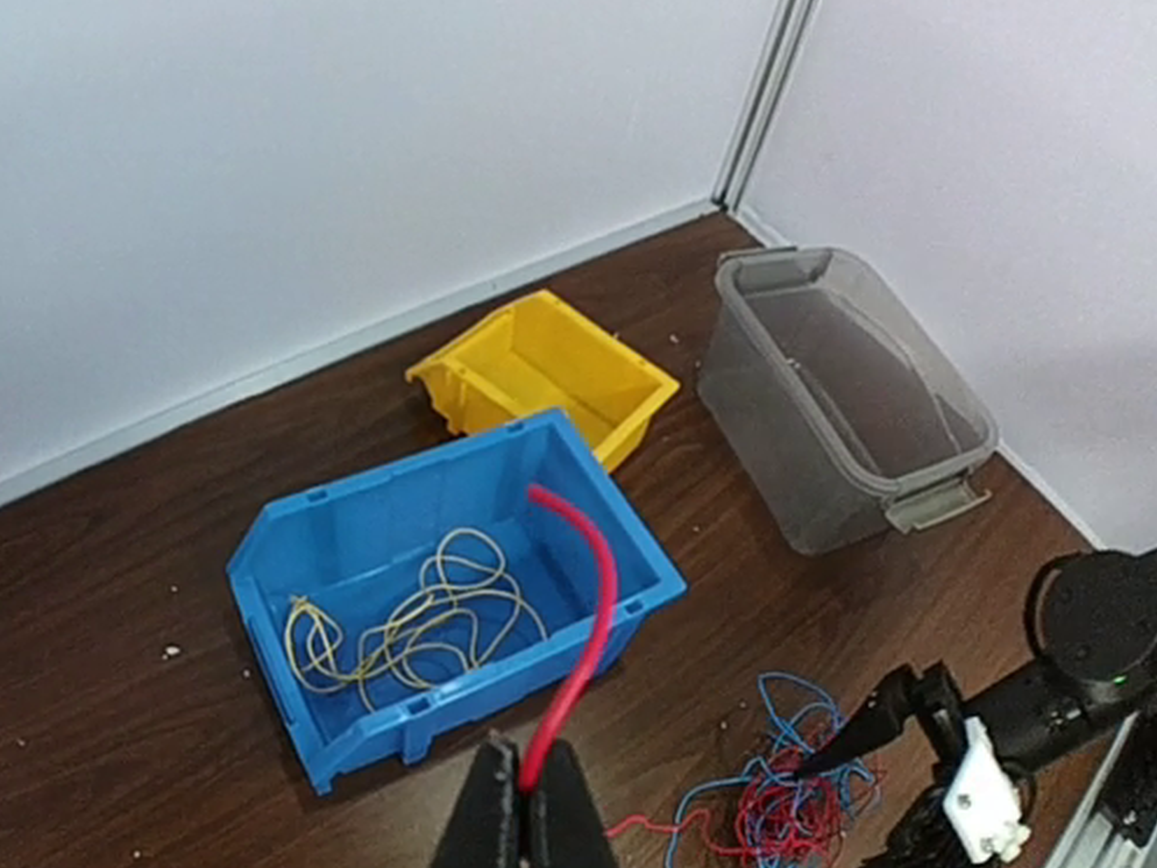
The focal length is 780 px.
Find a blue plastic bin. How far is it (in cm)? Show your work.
Position in the image: (343, 543)
Edge pixels: (263, 673), (621, 494)
Span in pixels = √((621 − 263)² + (673 − 494)²) = 400 px
Real span ≈ 24.5 cm
Distance from the camera = focal length × real span ÷ span in pixels = 780 × 24.5 ÷ 400 = 47.8 cm
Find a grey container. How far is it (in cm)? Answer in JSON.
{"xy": [788, 368], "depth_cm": 55.2}
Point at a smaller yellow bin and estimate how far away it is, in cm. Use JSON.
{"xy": [534, 357], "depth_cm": 68.7}
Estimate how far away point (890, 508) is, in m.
0.512
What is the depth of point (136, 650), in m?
0.469
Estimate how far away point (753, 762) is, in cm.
47.7
